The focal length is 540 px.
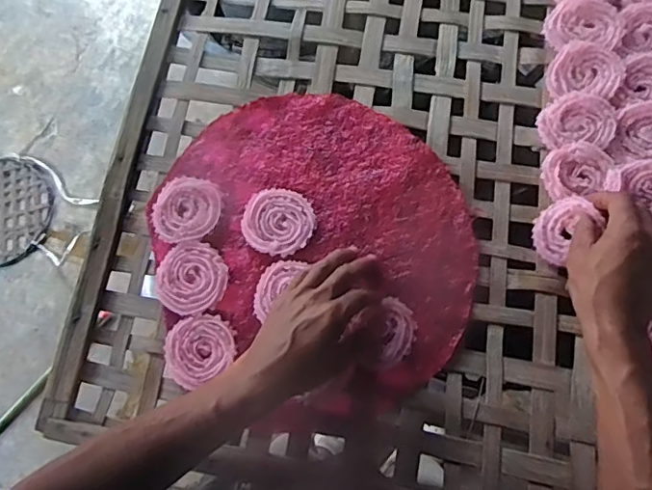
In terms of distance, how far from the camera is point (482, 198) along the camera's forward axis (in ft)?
1.84

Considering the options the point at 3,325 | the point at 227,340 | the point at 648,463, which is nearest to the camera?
the point at 648,463

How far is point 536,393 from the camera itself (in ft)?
1.66

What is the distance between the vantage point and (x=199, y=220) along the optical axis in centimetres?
58.9

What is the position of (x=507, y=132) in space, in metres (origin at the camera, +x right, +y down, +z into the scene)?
(0.195, -0.121, 0.576)

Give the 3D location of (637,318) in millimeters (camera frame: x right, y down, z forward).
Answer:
(258, 61, 440)

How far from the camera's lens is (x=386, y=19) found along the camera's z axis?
0.63 meters

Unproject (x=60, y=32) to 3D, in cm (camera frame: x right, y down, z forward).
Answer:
(-85.7, -68.6, 177.0)

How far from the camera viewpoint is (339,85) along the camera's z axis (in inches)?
24.07

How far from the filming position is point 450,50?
0.60 meters

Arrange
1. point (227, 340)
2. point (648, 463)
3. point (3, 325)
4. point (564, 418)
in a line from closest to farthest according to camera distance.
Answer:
point (648, 463) → point (564, 418) → point (227, 340) → point (3, 325)

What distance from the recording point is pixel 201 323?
0.56 metres

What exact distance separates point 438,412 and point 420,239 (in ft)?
0.56

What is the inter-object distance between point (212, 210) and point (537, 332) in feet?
1.18

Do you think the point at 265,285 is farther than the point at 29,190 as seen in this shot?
No

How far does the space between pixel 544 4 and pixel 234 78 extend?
36.2 centimetres

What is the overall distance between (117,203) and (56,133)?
1.32m

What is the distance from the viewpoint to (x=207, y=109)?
626 millimetres

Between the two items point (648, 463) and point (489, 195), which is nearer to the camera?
point (648, 463)

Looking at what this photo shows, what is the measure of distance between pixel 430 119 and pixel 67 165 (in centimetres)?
148.7

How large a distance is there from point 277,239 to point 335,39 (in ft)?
0.81

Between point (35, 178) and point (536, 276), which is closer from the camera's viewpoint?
point (536, 276)

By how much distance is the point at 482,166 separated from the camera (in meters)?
0.57
